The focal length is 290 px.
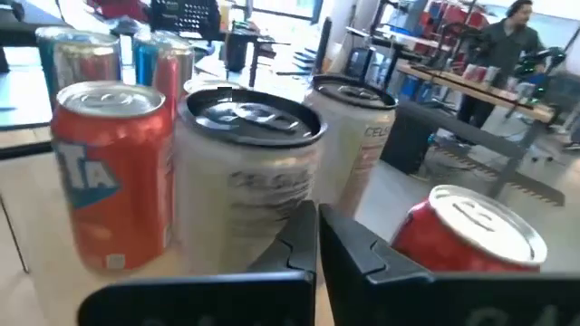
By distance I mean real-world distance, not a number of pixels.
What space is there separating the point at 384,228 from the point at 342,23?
3048 millimetres

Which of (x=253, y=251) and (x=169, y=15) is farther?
(x=169, y=15)

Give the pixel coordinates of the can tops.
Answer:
(249, 122)

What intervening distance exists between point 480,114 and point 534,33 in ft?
2.439

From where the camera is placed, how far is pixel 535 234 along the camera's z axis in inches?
5.52

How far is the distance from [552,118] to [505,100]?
35.6 cm

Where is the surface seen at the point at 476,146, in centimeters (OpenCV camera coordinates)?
(184.2, -17.6, 298.2)

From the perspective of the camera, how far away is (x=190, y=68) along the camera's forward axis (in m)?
0.290

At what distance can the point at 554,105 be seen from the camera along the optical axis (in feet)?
8.368

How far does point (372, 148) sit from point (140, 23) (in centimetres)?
233.6

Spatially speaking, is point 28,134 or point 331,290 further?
point 28,134

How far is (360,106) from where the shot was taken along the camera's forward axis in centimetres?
15.4

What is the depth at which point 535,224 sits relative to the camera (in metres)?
2.484

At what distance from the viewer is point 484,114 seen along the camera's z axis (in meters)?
2.743

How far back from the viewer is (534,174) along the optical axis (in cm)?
344.2

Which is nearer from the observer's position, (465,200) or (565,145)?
(465,200)

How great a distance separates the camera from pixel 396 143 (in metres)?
2.726

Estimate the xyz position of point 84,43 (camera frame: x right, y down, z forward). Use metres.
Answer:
(-0.158, -0.090, 0.217)
